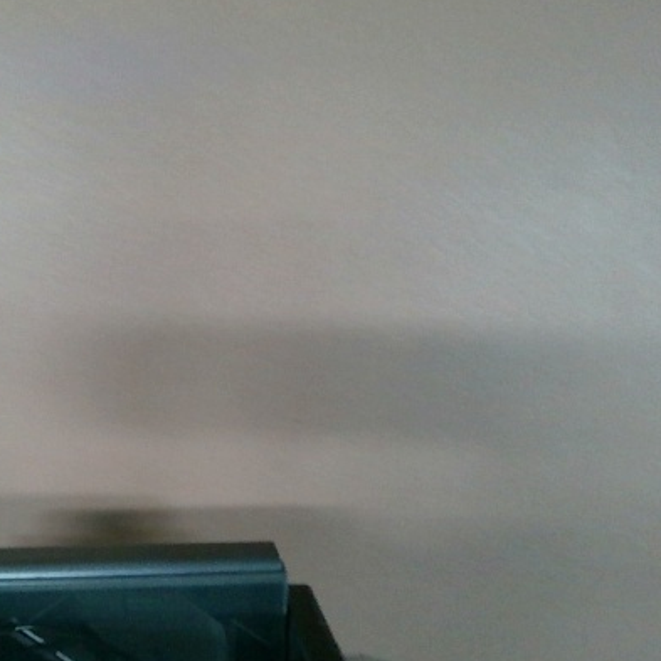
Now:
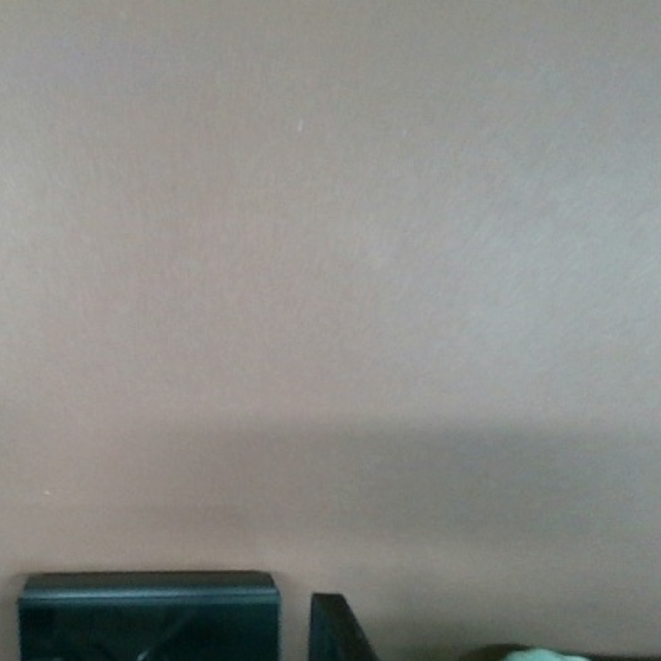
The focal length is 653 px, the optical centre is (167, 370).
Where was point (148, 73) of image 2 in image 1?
[640, 372]
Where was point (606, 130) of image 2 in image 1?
out of view
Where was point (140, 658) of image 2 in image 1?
out of view
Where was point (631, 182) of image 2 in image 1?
out of view
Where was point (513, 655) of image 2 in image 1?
out of view
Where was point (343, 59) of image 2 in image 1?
out of view
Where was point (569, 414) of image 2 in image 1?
out of view
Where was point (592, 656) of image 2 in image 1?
out of view
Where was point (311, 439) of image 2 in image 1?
out of view
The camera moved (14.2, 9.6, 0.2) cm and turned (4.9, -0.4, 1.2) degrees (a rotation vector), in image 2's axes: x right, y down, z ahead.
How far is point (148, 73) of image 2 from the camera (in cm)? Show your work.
In image 1: (640, 372)
Lens distortion: too large to triangulate
Depth by eye ~ 18.1 cm
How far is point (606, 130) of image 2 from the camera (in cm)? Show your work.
In image 1: out of view, so can't triangulate
Depth by eye ~ 18.2 cm
